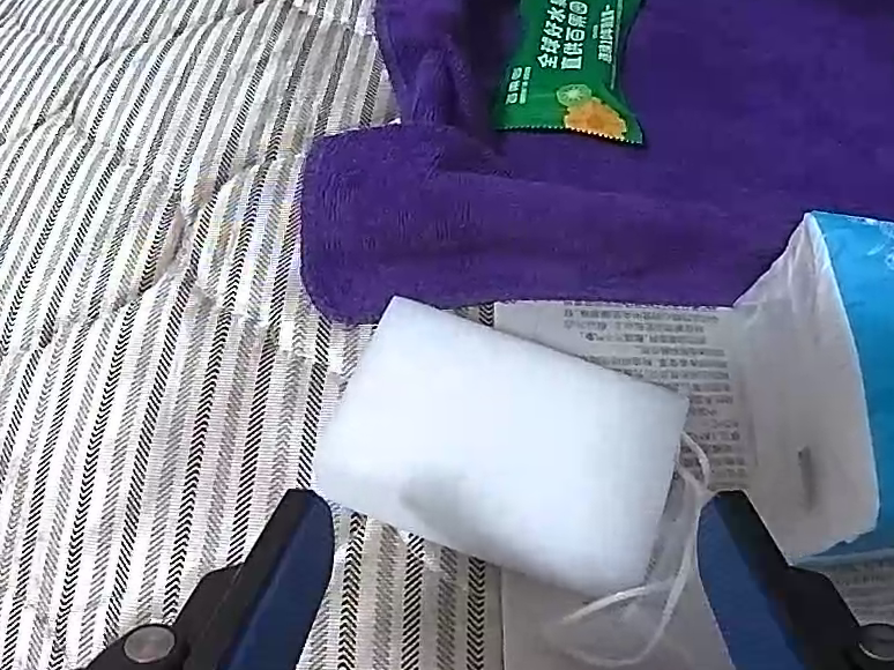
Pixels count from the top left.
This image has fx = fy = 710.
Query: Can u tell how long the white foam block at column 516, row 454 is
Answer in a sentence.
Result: End to end, the white foam block at column 516, row 454 spans about 7.9cm.
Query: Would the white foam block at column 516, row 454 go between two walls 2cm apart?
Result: no
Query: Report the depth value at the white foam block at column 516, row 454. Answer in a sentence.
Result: The white foam block at column 516, row 454 is at a depth of 15.8cm.
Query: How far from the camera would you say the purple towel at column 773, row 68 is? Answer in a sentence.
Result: The z-distance from the camera to the purple towel at column 773, row 68 is 29.3cm.
